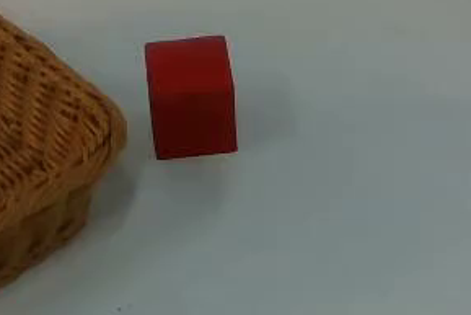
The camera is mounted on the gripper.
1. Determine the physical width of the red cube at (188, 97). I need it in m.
About 0.049 metres across.
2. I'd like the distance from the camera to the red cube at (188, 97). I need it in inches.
The red cube at (188, 97) sits about 21.7 inches away.
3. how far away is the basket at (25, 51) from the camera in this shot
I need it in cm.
That's 55.2 centimetres.
